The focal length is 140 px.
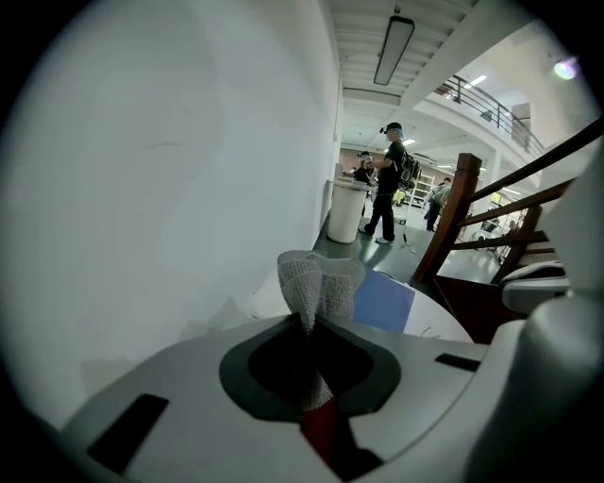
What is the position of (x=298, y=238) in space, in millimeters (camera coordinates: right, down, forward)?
(-33, -35, 897)

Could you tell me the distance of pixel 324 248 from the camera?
175.1 cm

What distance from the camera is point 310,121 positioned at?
649 mm

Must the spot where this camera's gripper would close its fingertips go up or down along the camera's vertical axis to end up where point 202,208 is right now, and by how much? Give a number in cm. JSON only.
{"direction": "up", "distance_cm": 11.3}

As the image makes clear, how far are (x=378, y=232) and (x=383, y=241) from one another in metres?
0.422

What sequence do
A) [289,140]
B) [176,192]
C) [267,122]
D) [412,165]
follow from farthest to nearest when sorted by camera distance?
1. [412,165]
2. [289,140]
3. [267,122]
4. [176,192]

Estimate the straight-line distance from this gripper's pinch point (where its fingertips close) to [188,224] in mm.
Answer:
223

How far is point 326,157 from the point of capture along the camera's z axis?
137.4 cm

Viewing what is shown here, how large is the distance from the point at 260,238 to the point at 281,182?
22.7 cm

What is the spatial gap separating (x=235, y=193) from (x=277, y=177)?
22.2cm

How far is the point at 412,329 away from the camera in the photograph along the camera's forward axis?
20.9cm

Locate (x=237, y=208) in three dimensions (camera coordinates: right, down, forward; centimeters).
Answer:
(-15.0, -8.1, 30.0)

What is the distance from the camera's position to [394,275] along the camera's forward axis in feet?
4.655

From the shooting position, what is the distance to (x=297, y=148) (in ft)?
1.871

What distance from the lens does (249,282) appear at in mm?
410

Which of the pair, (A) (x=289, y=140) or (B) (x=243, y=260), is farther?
(A) (x=289, y=140)

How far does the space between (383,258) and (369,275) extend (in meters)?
1.605

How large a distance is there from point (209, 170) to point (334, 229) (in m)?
1.744

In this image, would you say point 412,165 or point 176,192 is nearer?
point 176,192

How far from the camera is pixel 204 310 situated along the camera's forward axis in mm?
241

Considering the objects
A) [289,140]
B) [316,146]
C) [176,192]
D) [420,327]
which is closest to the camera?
[176,192]

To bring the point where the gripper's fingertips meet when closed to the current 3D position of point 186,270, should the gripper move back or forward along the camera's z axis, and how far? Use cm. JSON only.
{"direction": "forward", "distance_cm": 8.7}

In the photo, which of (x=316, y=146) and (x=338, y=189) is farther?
(x=338, y=189)

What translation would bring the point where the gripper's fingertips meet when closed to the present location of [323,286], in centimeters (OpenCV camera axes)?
(0.8, -1.8, 0.5)

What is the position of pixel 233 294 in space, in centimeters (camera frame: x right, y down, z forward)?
(-18.2, 13.2, 33.6)

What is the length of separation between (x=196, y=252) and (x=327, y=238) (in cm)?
185.6

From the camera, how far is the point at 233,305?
0.339 metres
